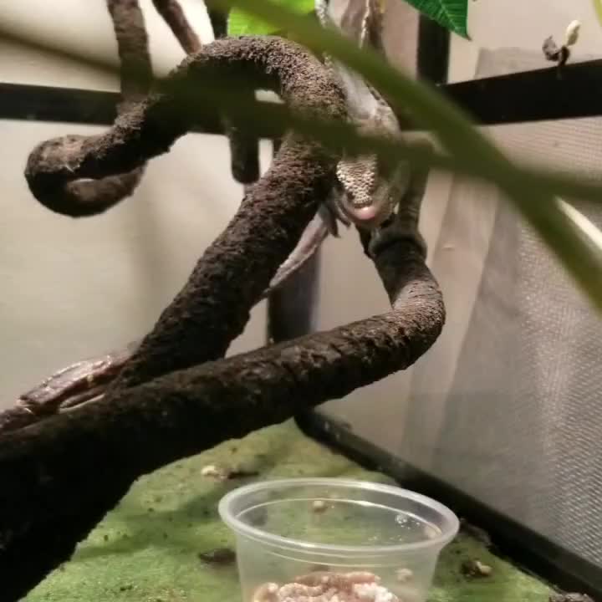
the clear plastic cup distance to camera: 0.373 m
